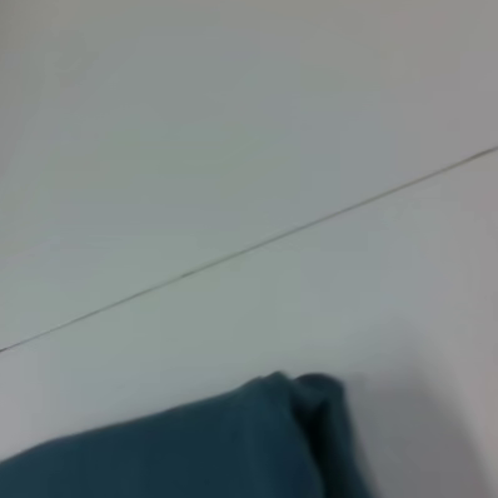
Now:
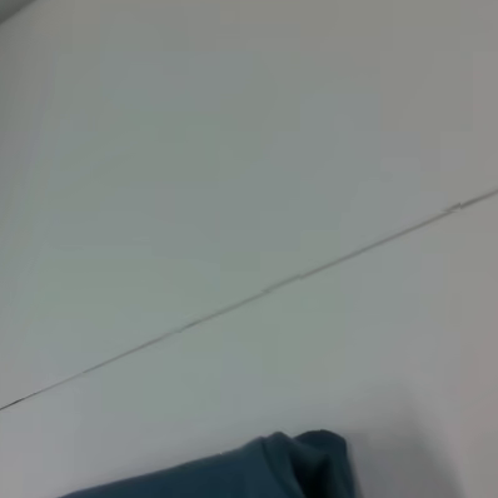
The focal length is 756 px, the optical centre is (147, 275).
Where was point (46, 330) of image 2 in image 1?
[27, 275]
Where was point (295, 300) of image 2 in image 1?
[291, 241]
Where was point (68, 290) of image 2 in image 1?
[50, 234]
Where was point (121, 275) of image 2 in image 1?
[107, 218]
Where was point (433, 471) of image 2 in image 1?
[437, 415]
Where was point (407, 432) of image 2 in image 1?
[409, 375]
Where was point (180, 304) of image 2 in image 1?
[169, 247]
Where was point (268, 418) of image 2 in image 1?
[260, 362]
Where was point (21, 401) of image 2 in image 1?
[0, 347]
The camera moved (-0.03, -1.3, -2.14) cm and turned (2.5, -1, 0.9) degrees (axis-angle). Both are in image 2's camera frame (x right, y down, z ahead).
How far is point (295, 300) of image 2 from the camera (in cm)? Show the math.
Match in image 1: (291, 241)
Lens distortion: small
Corrected for the turn = (291, 241) rotated by (-2.5, 1, -0.9) degrees = (304, 272)
Parallax in y = 272 - 300 = -28 px
Pixels from centre = 272 - 275 = -3 px
Depth = (focal length * move down - pixels from centre * move ahead) / parallax = (756 * (-1.3) - (-3) * (-2.14)) / (-28) = (-982.8 - 6.42) / (-28) = -989.22 / (-28) = 35.3 cm
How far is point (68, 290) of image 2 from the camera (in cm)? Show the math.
Match in image 1: (50, 234)
Lens distortion: small
Corrected for the turn = (50, 234) rotated by (-2.5, 1, -0.9) degrees = (63, 268)
Parallax in y = 268 - 290 = -22 px
Pixels from centre = 268 - 275 = -7 px
Depth = (focal length * move down - pixels from centre * move ahead) / parallax = (756 * (-1.3) - (-7) * (-2.14)) / (-22) = (-982.8 - 14.98) / (-22) = -997.78 / (-22) = 45.4 cm
